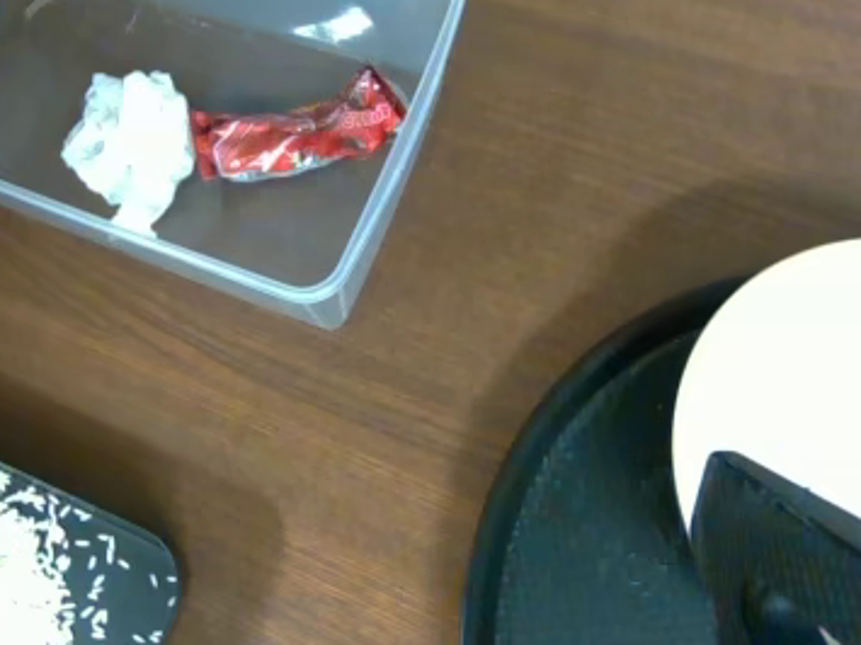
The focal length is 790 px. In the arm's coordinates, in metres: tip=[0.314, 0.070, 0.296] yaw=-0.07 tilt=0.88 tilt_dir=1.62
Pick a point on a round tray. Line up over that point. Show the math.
Round tray: at (585, 585)
Where the gripper would land: (401, 550)
Error right in the picture ≈ 0.082 m
Error up in the picture ≈ -0.015 m
Picture right, in the arm's axes = (cos(yaw), sin(yaw)) = (cos(-0.07), sin(-0.07)) = (0.998, -0.070)
Picture up, in the arm's axes = (-sin(yaw), cos(yaw)) = (0.070, 0.998)
Move = error right × picture right + error up × picture up = 0.082 × (0.998, -0.070) + (-0.015) × (0.070, 0.998) = (0.081, -0.021) m
Goal = tip + move = (0.314, 0.070) + (0.081, -0.021) = (0.395, 0.049) m
Distance to move = √(0.081² + (-0.021)²) = 0.084 m
Lined up already (within 0.02 m)? 0.084 ≥ 0.02, so no
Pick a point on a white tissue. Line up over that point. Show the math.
White tissue: at (127, 153)
Where the gripper would land: (401, 550)
Error right in the picture ≈ -0.143 m
Error up in the picture ≈ 0.198 m
Picture right, in the arm's axes = (cos(yaw), sin(yaw)) = (cos(-0.07), sin(-0.07)) = (0.998, -0.070)
Picture up, in the arm's axes = (-sin(yaw), cos(yaw)) = (0.070, 0.998)
Move = error right × picture right + error up × picture up = -0.143 × (0.998, -0.070) + 0.198 × (0.070, 0.998) = (-0.129, 0.208) m
Goal = tip + move = (0.314, 0.070) + (-0.129, 0.208) = (0.185, 0.278) m
Distance to move = √((-0.129)² + 0.208²) = 0.245 m
Lined up already (within 0.02 m)? 0.245 ≥ 0.02, so no
